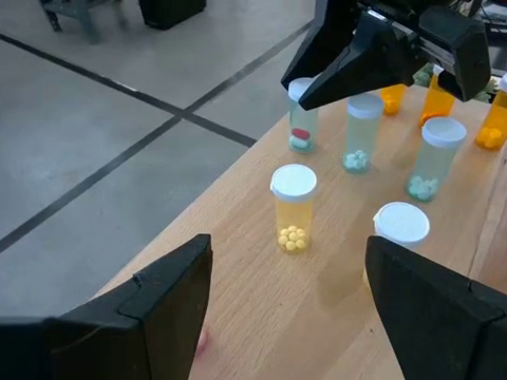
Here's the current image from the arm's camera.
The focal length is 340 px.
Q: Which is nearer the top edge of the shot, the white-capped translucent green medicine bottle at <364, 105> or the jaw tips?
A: The white-capped translucent green medicine bottle at <364, 105>.
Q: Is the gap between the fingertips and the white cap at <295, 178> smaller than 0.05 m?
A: No.
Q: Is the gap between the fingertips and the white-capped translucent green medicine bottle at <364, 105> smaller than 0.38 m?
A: Yes.
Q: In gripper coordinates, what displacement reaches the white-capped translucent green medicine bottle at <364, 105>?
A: Right by 0.062 m, up by 0.030 m, forward by 0.161 m.
